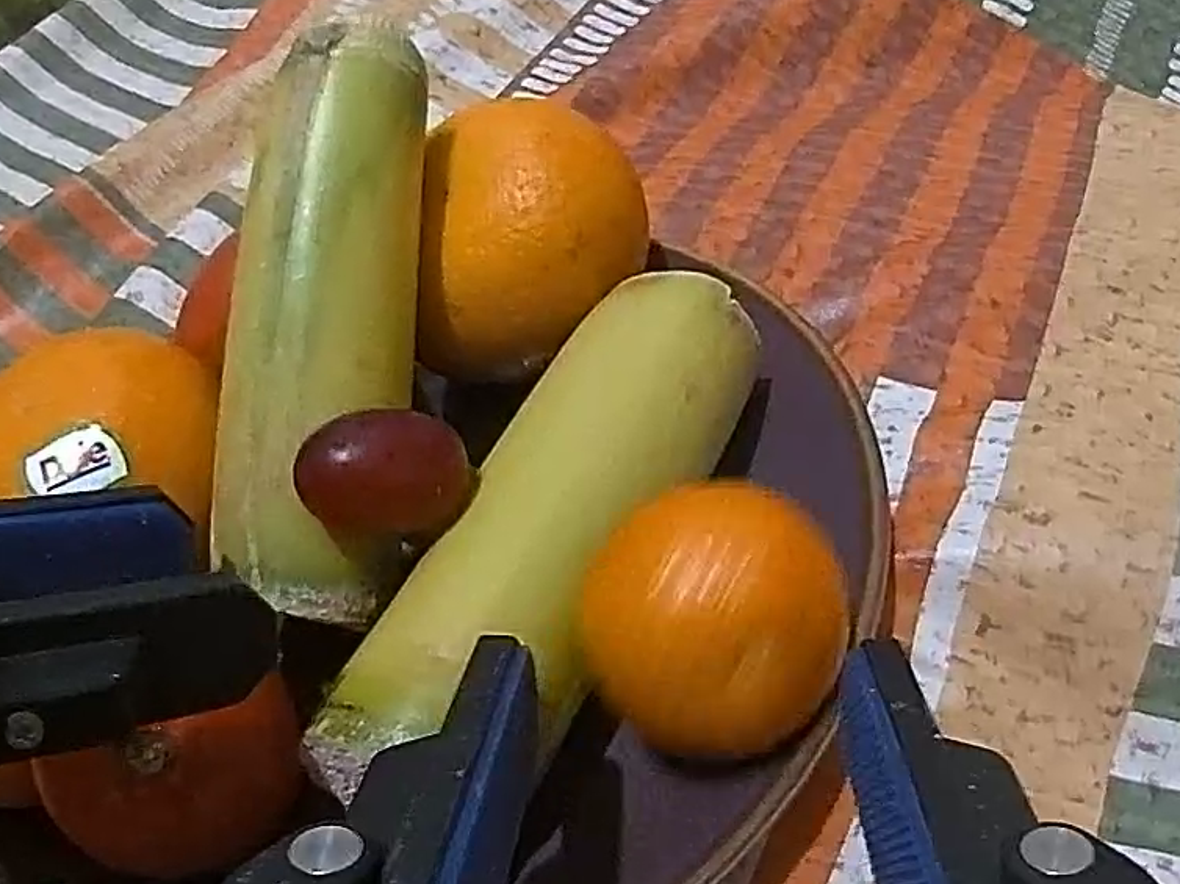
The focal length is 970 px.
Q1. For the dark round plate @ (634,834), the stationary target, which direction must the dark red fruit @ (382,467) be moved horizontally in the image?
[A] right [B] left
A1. A

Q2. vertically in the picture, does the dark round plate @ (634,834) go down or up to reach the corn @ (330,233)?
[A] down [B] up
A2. B

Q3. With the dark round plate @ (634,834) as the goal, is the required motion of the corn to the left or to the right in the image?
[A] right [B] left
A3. A

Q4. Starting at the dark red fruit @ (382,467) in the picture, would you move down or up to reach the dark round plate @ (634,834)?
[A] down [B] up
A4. A

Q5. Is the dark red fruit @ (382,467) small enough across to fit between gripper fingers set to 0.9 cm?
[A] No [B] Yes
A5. A

